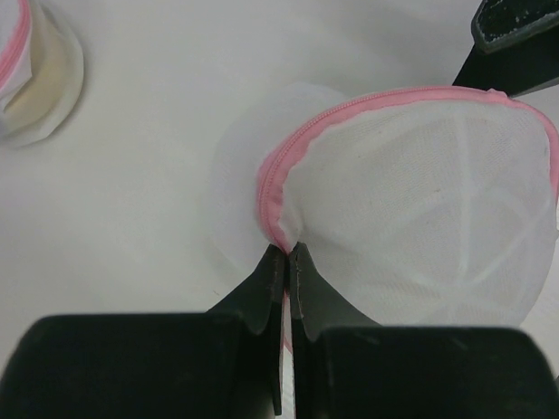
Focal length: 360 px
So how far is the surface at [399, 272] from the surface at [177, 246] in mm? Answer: 265
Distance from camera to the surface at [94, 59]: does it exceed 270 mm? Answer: Yes.
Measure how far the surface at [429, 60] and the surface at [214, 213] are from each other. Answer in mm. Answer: 250
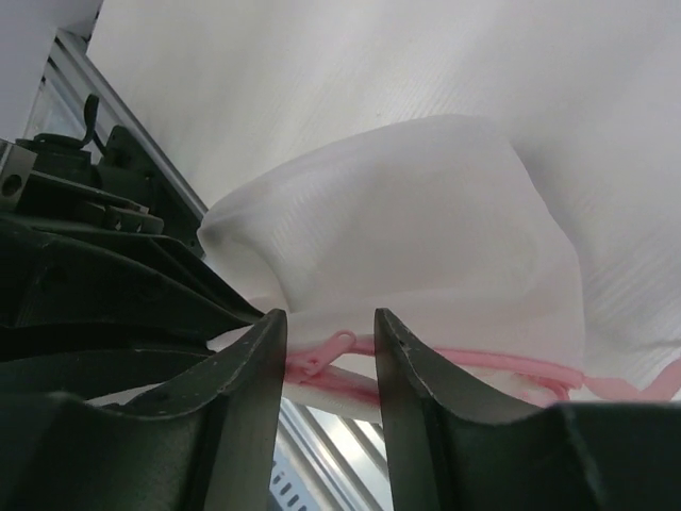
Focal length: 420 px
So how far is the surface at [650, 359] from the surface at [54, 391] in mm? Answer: 259
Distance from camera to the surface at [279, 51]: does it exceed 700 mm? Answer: No.
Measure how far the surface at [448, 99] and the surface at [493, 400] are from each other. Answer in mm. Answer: 234
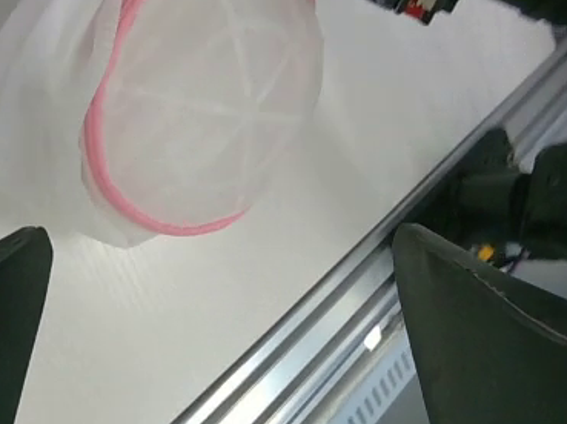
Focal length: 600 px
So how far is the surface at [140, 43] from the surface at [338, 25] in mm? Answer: 262
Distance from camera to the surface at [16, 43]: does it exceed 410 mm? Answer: No.
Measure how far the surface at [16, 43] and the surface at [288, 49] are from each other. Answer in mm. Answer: 130
